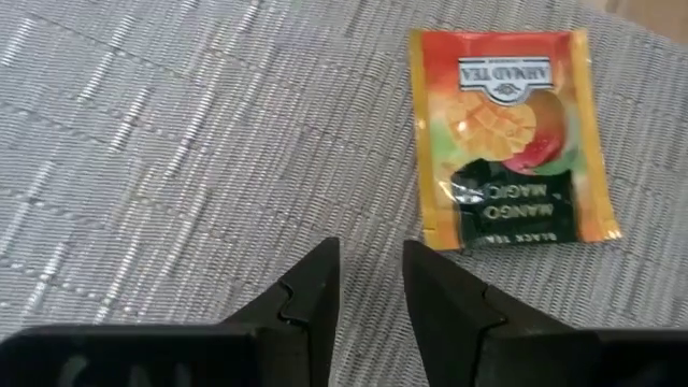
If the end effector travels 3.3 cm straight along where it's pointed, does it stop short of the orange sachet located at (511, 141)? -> no
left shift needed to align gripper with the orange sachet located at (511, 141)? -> no
